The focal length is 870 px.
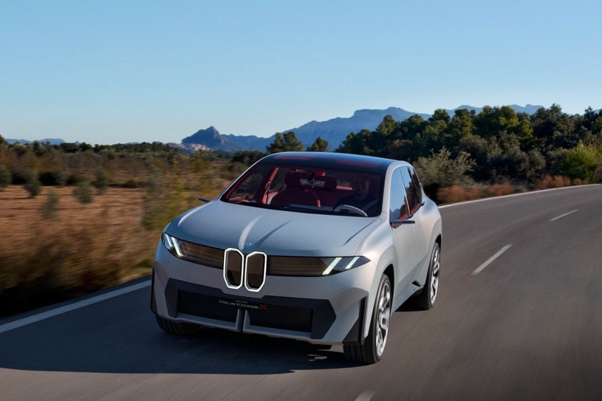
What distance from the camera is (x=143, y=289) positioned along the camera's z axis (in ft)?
32.2

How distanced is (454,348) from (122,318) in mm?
3129

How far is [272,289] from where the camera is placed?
21.8 ft

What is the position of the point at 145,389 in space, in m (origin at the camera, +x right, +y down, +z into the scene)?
(-1.11, 1.34, 6.05)

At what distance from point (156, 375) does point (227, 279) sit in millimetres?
923

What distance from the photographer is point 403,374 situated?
277 inches

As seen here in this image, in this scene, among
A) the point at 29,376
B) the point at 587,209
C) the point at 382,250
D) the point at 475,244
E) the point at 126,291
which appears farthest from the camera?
the point at 587,209

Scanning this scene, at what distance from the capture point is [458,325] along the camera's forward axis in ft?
30.1

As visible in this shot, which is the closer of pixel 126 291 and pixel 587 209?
pixel 126 291

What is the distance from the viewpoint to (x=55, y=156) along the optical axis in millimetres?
43077

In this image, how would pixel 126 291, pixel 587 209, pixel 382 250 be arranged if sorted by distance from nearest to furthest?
pixel 382 250
pixel 126 291
pixel 587 209

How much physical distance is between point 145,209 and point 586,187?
34072mm

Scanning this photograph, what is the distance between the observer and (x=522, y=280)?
41.3 ft

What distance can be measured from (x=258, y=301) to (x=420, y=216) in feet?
10.2

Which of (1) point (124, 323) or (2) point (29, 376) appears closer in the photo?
(2) point (29, 376)

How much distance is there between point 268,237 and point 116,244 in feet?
16.9

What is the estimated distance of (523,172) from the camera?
65.7 m

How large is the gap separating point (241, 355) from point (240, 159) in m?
30.7

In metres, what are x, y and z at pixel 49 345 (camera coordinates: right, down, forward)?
(-2.09, 1.20, 7.04)

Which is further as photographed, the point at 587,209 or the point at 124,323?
the point at 587,209

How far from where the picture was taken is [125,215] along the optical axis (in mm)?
16203

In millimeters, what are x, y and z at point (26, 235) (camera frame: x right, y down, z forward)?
(-3711, 473, 11560)

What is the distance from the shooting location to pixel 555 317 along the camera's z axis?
9.90 meters
